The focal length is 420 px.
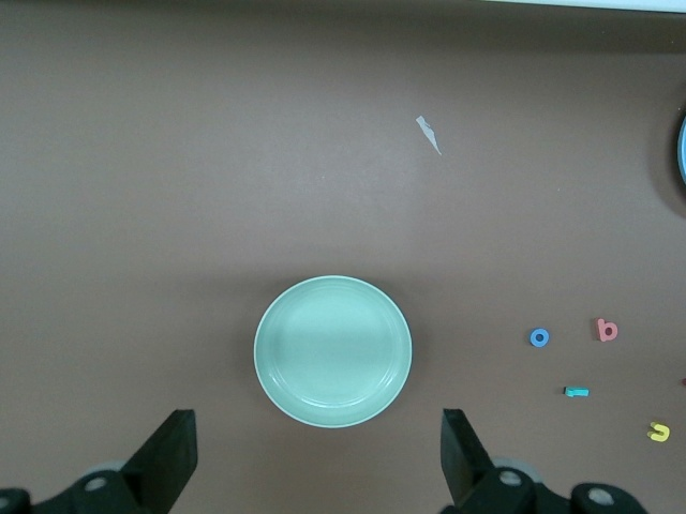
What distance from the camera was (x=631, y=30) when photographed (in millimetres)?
517

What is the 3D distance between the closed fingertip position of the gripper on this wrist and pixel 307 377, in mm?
397

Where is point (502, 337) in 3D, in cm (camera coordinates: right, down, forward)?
(21.0, 10.3, 55.8)

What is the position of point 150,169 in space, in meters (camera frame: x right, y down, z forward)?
(-0.245, -0.115, 0.518)

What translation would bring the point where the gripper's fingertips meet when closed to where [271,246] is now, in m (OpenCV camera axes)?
(-0.085, -0.081, 0.370)

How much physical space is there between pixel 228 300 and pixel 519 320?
1.268 ft

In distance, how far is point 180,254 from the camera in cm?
53.1

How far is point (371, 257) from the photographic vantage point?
0.540 m

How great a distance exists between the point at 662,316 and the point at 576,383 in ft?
0.488

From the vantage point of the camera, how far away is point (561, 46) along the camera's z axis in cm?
51.7

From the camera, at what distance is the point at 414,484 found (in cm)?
57.7

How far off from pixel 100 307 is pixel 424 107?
490mm

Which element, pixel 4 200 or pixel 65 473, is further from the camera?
pixel 65 473

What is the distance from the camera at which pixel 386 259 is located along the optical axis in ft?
1.775

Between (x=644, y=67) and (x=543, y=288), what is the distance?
1.004 ft

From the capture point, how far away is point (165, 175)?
519 mm

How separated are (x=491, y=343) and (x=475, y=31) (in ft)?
1.313

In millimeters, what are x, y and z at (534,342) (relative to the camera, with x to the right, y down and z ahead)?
(254, 109, 558)

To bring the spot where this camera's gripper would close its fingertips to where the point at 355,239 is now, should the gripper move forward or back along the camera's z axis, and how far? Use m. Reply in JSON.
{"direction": "forward", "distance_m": 0.373}

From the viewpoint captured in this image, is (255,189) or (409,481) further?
(409,481)

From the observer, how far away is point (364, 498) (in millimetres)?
577

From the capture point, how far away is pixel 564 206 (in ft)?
1.774

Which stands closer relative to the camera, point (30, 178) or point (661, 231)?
point (30, 178)

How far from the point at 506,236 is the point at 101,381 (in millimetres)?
569

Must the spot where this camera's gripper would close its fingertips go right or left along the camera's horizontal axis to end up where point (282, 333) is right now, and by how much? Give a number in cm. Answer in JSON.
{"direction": "left", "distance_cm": 7.3}
